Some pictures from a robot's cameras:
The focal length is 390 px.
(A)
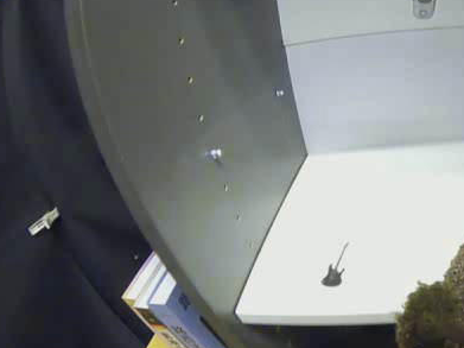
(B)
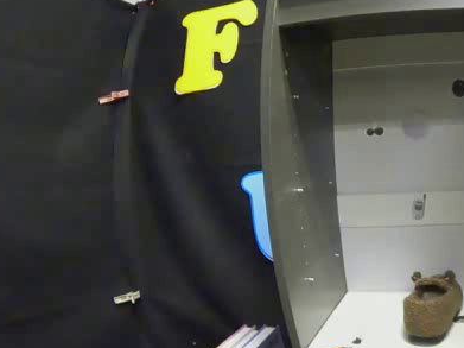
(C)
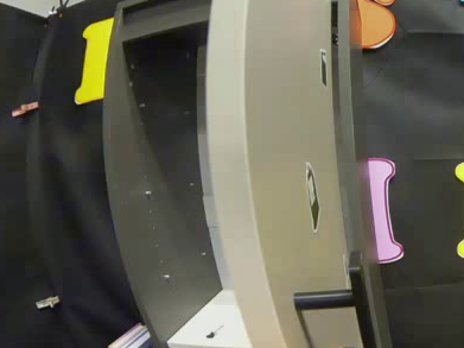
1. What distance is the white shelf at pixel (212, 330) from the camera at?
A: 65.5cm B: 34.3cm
A
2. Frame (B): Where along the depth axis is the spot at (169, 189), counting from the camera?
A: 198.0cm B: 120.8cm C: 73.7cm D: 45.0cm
B
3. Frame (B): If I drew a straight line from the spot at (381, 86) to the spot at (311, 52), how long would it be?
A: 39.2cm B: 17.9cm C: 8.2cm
B
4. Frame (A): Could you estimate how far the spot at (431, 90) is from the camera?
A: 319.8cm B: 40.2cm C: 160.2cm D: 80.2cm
B
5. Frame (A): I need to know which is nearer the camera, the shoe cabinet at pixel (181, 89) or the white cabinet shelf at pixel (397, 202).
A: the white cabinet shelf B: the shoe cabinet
B
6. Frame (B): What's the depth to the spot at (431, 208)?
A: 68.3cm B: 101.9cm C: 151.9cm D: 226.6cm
A
